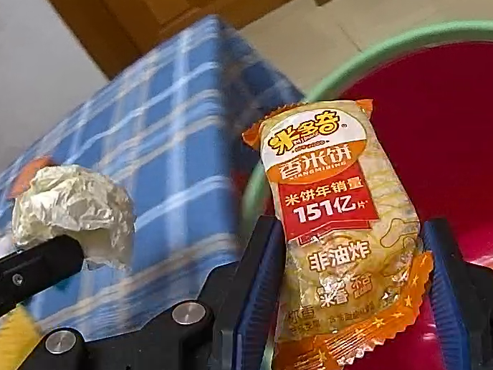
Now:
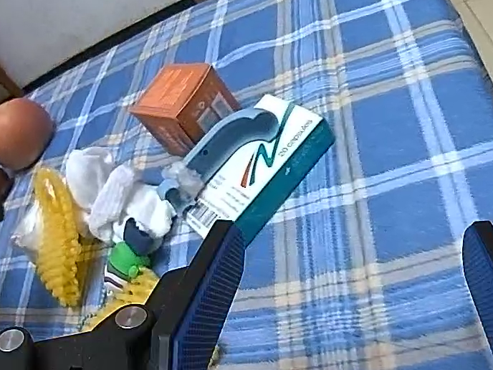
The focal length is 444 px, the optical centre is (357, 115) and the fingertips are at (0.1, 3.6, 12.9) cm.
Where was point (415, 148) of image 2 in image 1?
[162, 193]
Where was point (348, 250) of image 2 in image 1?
[117, 272]
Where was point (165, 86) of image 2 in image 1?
[25, 177]
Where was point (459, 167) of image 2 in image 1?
[183, 201]
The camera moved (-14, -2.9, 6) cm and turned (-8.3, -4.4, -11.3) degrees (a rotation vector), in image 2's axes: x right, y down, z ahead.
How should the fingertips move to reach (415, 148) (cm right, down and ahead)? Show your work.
In image 1: (162, 193)
Lens distortion: too large to triangulate
Depth: about 22.3 cm
Right of the camera = (x - centre x) * depth / focal length = (415 - 357) * 22.3 / 444 = 2.9 cm
Down from the camera = (y - centre y) * depth / focal length = (148 - 115) * 22.3 / 444 = 1.7 cm
From the fingertips = (right, down, depth) - fingertips = (2.9, 1.7, 22.3) - (0.1, 3.6, 12.9) = (2.8, -1.9, 9.4) cm
Between the fingers? no
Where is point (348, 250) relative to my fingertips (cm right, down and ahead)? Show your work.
In image 1: (117, 272)
Lens distortion: too large to triangulate
Depth: about 19.6 cm
Right of the camera: about -0.4 cm
Down from the camera: about 6.2 cm
From the fingertips = (right, down, depth) - fingertips = (-0.4, 6.2, 19.6) - (0.1, 3.6, 12.9) = (-0.5, 2.6, 6.7) cm
Between the fingers? no
